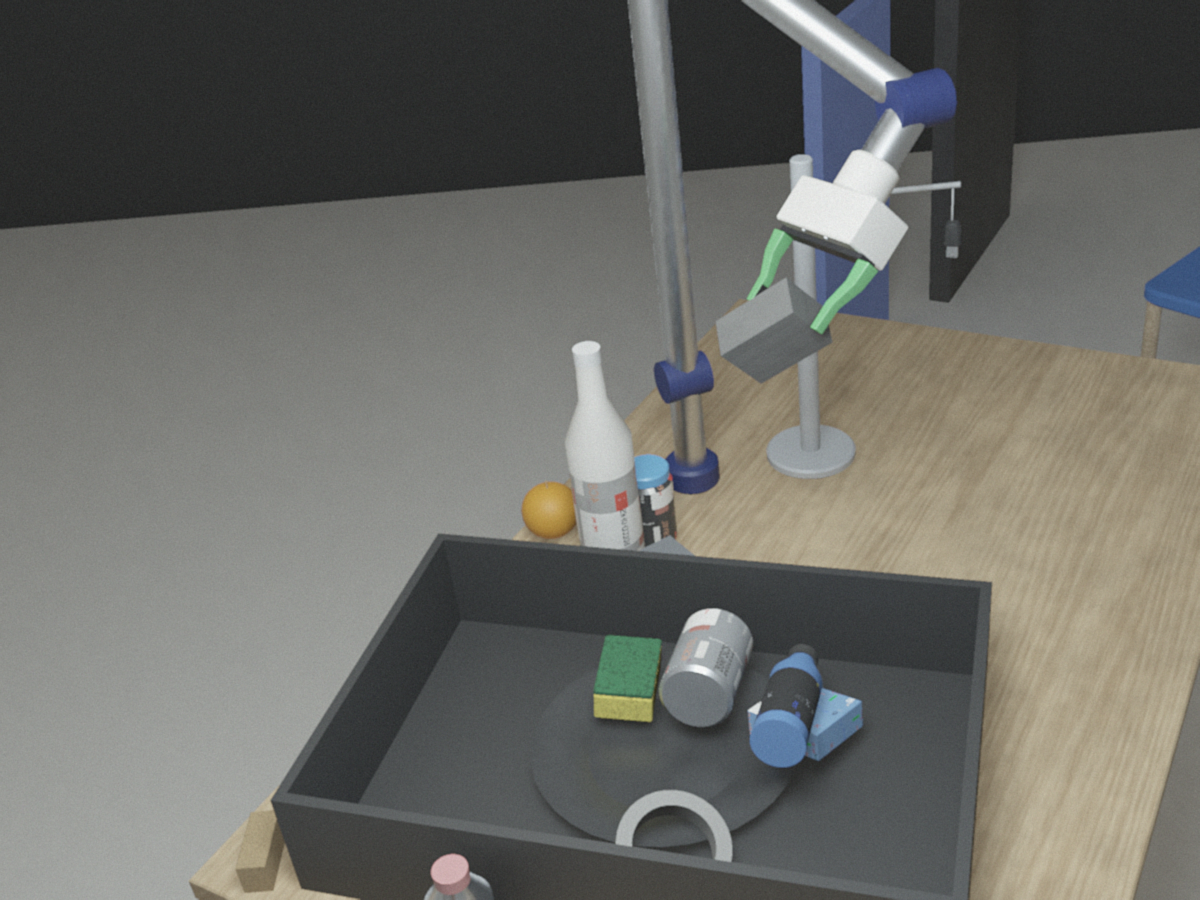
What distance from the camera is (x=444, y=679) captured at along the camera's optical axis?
58.43 inches

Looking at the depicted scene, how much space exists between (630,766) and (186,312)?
3003 mm

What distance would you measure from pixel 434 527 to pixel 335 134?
2.039 metres

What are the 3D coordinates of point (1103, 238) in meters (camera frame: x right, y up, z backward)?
(1.385, 0.582, -3.706)

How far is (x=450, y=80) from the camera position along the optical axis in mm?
4338

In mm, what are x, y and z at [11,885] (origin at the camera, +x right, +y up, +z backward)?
(-957, -708, -2191)

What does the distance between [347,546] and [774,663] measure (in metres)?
1.610

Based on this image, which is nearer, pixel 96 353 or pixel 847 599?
pixel 847 599

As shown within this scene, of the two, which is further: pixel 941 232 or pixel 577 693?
pixel 941 232

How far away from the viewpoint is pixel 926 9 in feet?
13.545

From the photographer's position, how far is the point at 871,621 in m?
1.396

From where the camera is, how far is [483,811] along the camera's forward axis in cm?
131.6

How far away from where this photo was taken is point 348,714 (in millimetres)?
1311

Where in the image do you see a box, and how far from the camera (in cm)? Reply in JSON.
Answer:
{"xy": [260, 853], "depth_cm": 126.1}

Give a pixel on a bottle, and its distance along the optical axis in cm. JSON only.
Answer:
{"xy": [788, 709], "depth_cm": 122.1}

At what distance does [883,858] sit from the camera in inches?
47.87

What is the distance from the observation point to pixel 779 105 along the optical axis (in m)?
4.319

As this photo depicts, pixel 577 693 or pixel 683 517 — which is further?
pixel 683 517

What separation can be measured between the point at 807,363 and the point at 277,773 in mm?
1241
